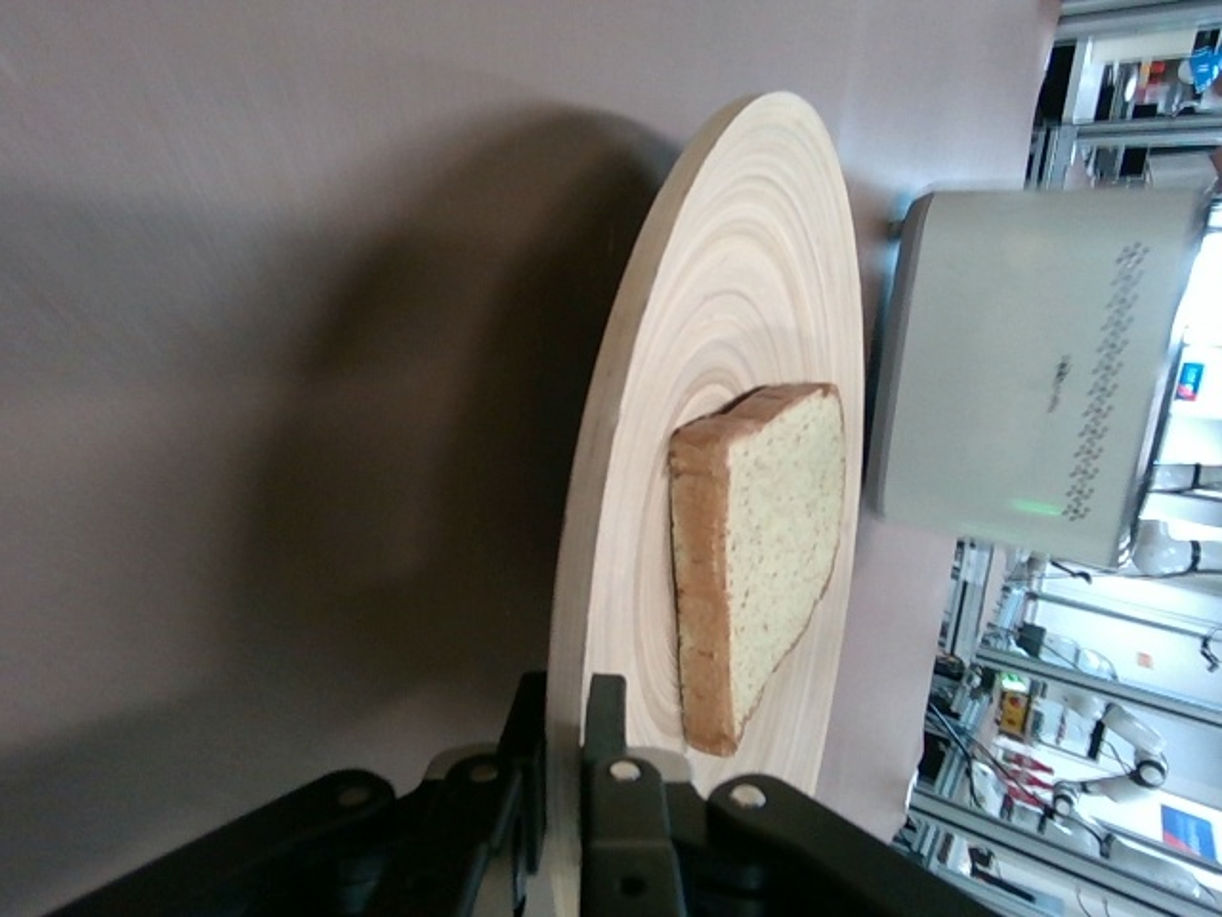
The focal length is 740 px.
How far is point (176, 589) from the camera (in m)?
0.14
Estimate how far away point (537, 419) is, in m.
0.23
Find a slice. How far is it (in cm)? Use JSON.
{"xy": [757, 469], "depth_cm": 23.9}
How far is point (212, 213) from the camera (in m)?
0.14
